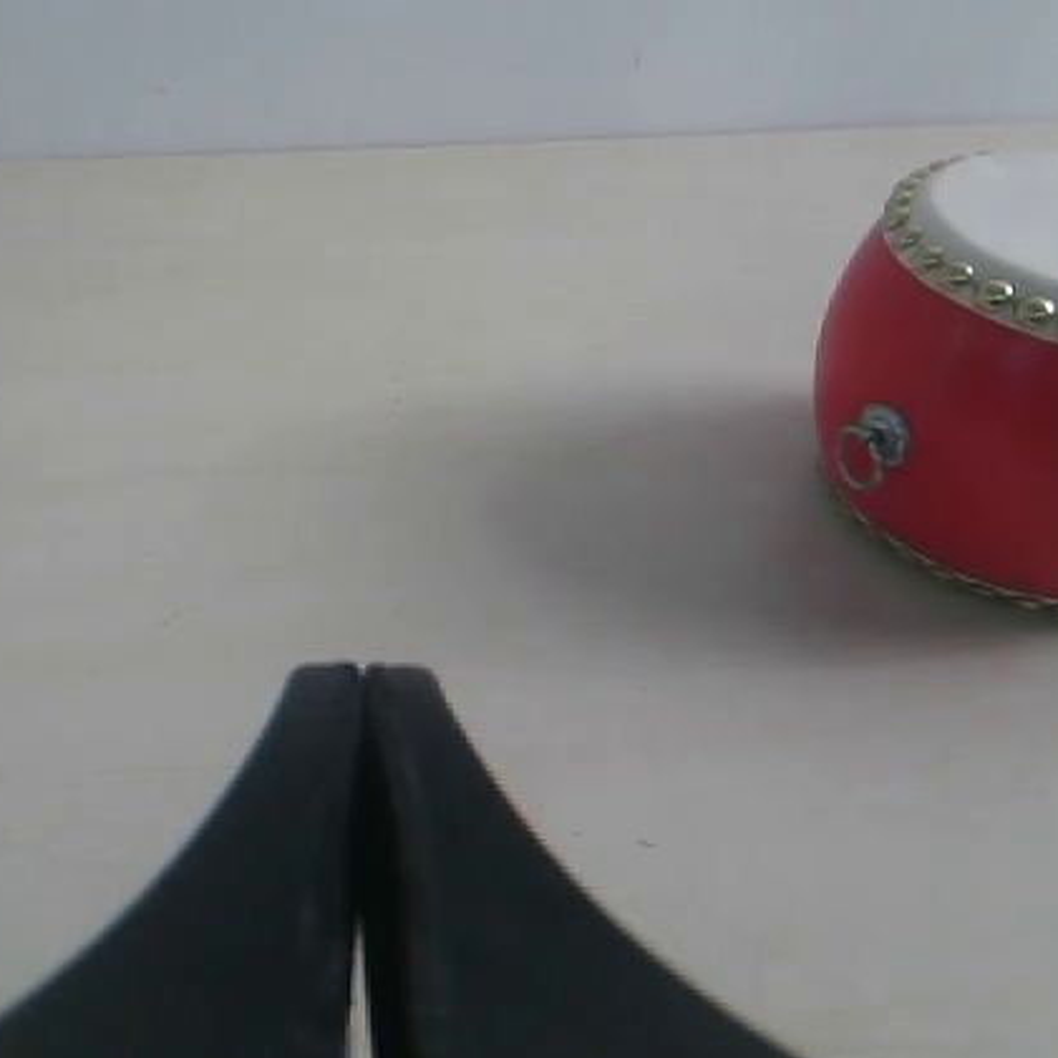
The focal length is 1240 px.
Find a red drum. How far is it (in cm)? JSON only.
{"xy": [1006, 416], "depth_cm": 32.5}
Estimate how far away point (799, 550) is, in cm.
39.1
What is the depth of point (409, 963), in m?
0.072
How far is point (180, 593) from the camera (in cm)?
37.5
